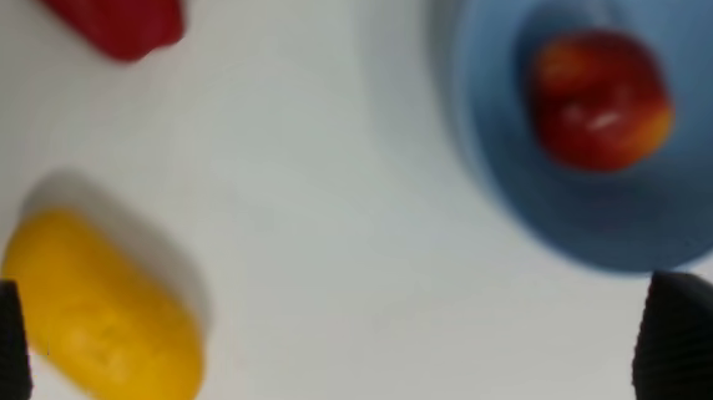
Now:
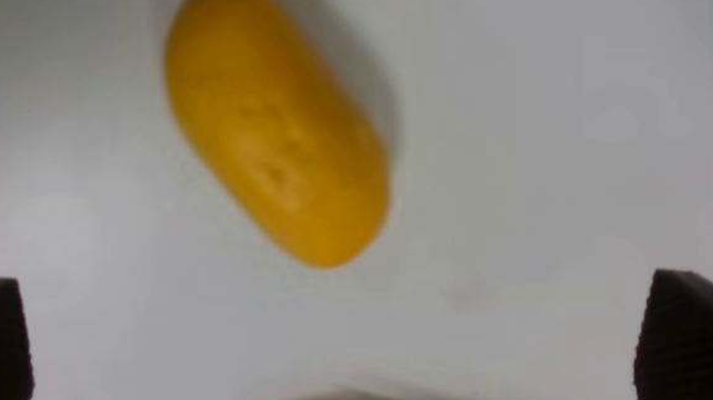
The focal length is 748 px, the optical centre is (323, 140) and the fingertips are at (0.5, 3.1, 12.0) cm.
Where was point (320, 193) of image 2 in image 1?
[139, 362]
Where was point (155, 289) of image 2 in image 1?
out of view
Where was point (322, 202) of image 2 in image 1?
[142, 370]
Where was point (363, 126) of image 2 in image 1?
[172, 304]
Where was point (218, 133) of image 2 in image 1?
[51, 332]
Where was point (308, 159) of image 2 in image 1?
[124, 338]
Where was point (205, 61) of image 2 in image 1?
[35, 278]
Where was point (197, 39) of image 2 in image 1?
[26, 260]
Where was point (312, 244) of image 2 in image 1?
out of view
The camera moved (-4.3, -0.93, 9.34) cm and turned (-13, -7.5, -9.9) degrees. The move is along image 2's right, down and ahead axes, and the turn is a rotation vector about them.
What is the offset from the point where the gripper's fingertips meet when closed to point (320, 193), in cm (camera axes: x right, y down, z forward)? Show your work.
In image 1: (139, 362)
Lens distortion: small
Without the rotation = (139, 362) rotated by (13, 7.5, 9.9) degrees = (226, 159)
Parallax in x = 226 - 320 = -94 px
Pixels from centre = 226 - 323 = -97 px
Depth = (focal length * move right - pixels from centre * move ahead) / parallax = (748 * (-4.3) - (-97) * 9.34) / (-94) = (-3216.4 - (-905.98)) / (-94) = -2310.42 / (-94) = 24.6 cm
Right of the camera = (x - centre x) * depth / focal length = (320 - 323) * 24.6 / 748 = -0.1 cm
Down from the camera = (y - centre y) * depth / focal length = (193 - 140) * 24.6 / 748 = 1.7 cm
Offset = (right, down, depth) - fingertips = (-0.1, 1.7, 24.6) - (0.5, 3.1, 12.0) = (-0.6, -1.4, 12.6) cm
Between the fingers? no
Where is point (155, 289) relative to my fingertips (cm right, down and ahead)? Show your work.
In image 1: out of view, so can't triangulate
Estimated depth ≈ 31.8 cm
Right of the camera = (x - centre x) * depth / focal length = (155 - 323) * 31.8 / 748 = -7.1 cm
Down from the camera = (y - centre y) * depth / focal length = (289 - 140) * 31.8 / 748 = 6.3 cm
Offset = (right, down, depth) - fingertips = (-7.1, 6.3, 31.8) - (0.5, 3.1, 12.0) = (-7.6, 3.2, 19.8) cm
Between the fingers? no
